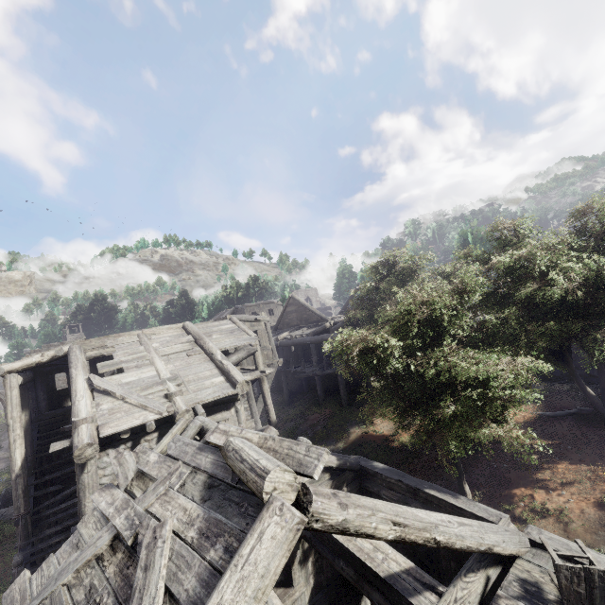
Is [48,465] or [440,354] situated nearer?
[440,354]

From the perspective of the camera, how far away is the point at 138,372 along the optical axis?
37.3 feet

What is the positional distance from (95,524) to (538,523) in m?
11.4

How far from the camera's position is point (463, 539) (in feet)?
14.7

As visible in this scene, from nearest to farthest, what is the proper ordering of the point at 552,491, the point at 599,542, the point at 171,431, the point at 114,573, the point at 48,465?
the point at 114,573 < the point at 171,431 < the point at 599,542 < the point at 552,491 < the point at 48,465

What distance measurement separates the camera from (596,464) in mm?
9945

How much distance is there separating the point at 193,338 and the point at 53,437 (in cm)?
836

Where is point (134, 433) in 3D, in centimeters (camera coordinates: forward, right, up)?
(933, -517, -404)

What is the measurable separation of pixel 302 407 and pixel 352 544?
17.1 m

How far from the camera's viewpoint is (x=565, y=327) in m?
9.55

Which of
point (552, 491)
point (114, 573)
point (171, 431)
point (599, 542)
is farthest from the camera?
point (552, 491)

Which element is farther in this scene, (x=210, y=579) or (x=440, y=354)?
(x=440, y=354)

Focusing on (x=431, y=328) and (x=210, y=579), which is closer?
(x=210, y=579)

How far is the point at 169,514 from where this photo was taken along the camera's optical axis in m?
4.34

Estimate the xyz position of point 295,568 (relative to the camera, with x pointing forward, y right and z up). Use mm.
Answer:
(7961, -187, -7003)

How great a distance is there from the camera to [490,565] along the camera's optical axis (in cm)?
525

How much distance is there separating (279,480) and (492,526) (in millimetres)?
4387

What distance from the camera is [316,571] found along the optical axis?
845 centimetres

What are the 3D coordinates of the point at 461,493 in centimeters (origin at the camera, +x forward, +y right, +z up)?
(1014, 534, -642)

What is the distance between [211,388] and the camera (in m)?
10.8

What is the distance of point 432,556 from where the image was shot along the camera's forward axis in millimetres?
7695

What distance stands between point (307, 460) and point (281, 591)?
694 cm

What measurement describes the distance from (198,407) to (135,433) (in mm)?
1928
